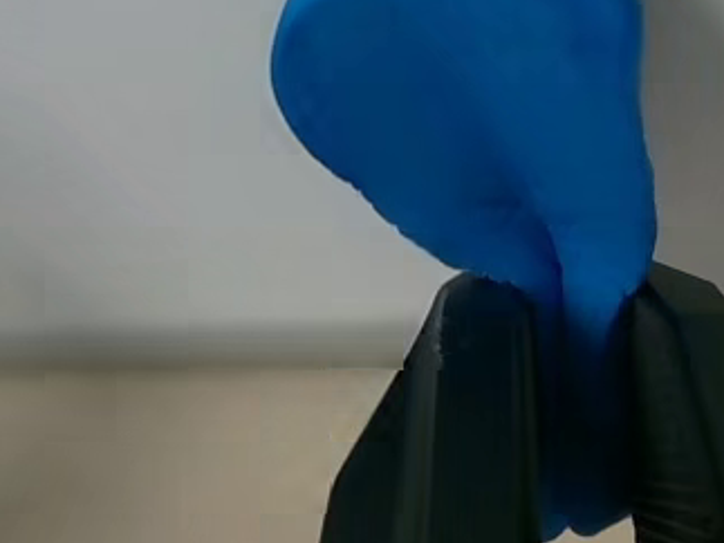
Input: Give the 3D distance separating the blue eraser at pixel (476, 99) and point (557, 153). [inches]
Output: 0.4
Input: If I drew a straight line from point (532, 369) to point (368, 532), how long would it be (inches)?
Output: 0.8
Input: What's the as-the-crow-flies distance from point (606, 387) to point (601, 519) (inches)?
Output: 0.6
